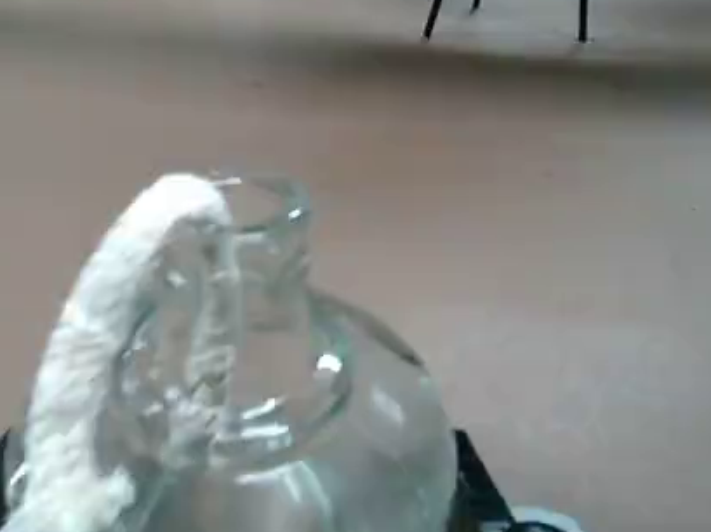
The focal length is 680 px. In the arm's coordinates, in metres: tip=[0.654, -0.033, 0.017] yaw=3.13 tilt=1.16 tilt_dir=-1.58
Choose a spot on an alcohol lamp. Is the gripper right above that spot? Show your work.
Alcohol lamp: at (239, 454)
Going straight down, the gripper lands at: (244, 484)
Error right in the picture ≈ 0.003 m
Error up in the picture ≈ -0.034 m, after correcting for the viewing angle (in raw pixels, the point is above the landing spot)
Picture right, in the arm's axes = (cos(yaw), sin(yaw)) = (cos(3.13), sin(3.13)) = (-1.000, 0.012)
Picture up, in the arm's axes = (-sin(yaw), cos(yaw)) = (-0.012, -1.000)
Move = error right × picture right + error up × picture up = 0.003 × (-1.000, 0.012) + (-0.034) × (-0.012, -1.000) = (-0.003, 0.034) m
Goal = tip + move = (0.654, -0.033) + (-0.003, 0.034) = (0.651, 0.001) m
Length of the move = √((-0.003)² + 0.034²) = 0.034 m
Lined up (within 0.02 m)? 0.034 ≥ 0.02, so no
